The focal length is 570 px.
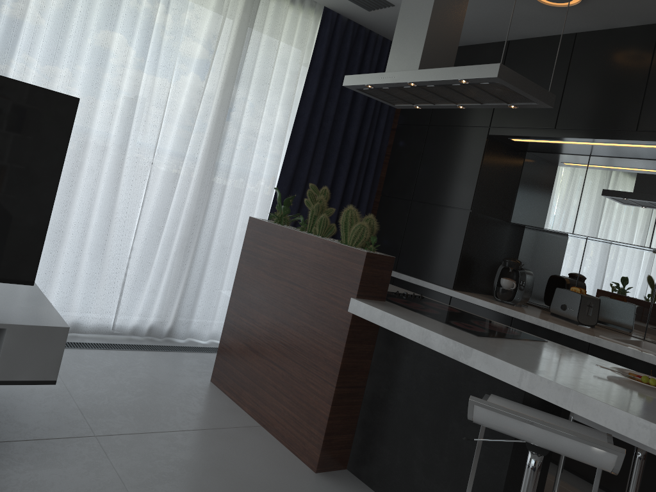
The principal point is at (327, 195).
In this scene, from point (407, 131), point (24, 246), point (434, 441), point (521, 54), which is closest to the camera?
point (24, 246)

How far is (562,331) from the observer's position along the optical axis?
3227mm

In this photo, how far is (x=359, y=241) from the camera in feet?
8.38

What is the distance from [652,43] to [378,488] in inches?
108

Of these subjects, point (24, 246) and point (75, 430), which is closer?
point (24, 246)

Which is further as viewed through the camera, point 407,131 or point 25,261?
point 407,131

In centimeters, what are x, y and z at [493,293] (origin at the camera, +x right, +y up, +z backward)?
(114, -68, -389)

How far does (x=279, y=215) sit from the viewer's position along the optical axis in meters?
3.12

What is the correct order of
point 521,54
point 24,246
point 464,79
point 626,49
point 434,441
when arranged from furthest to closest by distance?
point 521,54, point 626,49, point 464,79, point 434,441, point 24,246

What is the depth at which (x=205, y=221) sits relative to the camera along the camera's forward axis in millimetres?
3899

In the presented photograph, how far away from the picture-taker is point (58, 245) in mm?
3298

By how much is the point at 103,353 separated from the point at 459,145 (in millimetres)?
2727

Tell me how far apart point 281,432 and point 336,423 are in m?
0.34

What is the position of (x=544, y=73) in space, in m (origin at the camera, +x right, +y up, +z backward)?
(1.41, 0.79, -3.69)

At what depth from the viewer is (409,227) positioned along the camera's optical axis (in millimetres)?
4347

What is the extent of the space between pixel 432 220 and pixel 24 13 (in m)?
2.90

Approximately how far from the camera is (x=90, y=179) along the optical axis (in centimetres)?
341

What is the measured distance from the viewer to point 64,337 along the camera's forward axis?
1940mm

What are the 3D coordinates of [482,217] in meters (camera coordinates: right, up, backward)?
(1.10, -0.16, -4.02)

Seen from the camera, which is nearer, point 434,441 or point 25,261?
point 25,261

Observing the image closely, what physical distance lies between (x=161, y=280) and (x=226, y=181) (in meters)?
0.79

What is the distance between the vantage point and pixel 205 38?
3.75 m

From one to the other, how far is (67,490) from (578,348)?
8.57 feet
